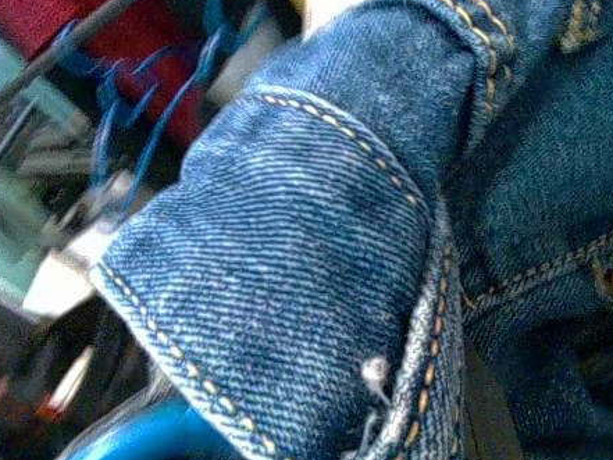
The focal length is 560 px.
<question>I'd like the distance from the camera to the spot at pixel (499, 414).</question>
<answer>0.069 meters</answer>
<question>Please tell me whether the spot at pixel (205, 341) or the spot at pixel (70, 7) is farther from the camera.</question>
<answer>the spot at pixel (70, 7)</answer>
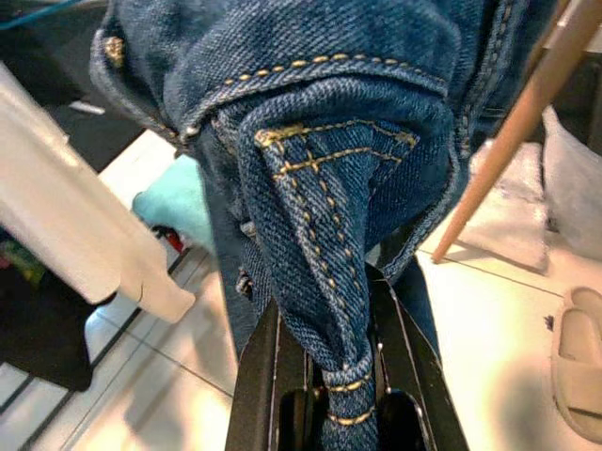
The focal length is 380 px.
<question>I'd like the distance from the camera to the spot at pixel (225, 29).</question>
<answer>0.069 meters</answer>
<question>Please tell me whether the spot at pixel (311, 272) or the spot at pixel (113, 22) is farther from the camera.</question>
<answer>the spot at pixel (113, 22)</answer>
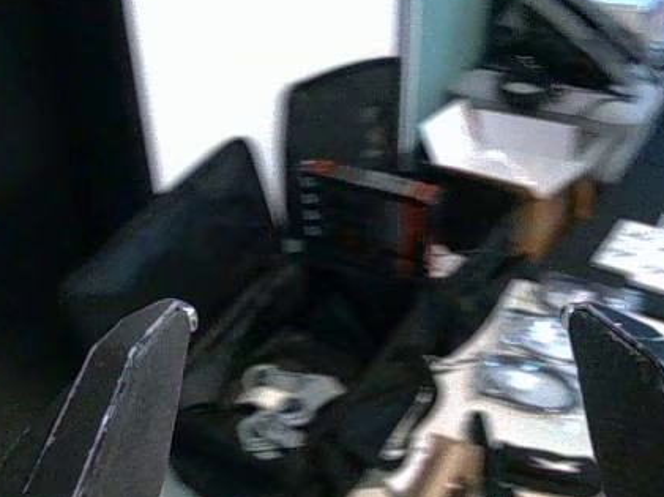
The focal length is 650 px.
<question>I'd like the distance from the camera to the spot at pixel (625, 399).</question>
<answer>0.091 meters</answer>
<question>Please tell me whether the spot at pixel (336, 450) or the spot at pixel (595, 332) is farther from the camera.</question>
<answer>the spot at pixel (336, 450)</answer>
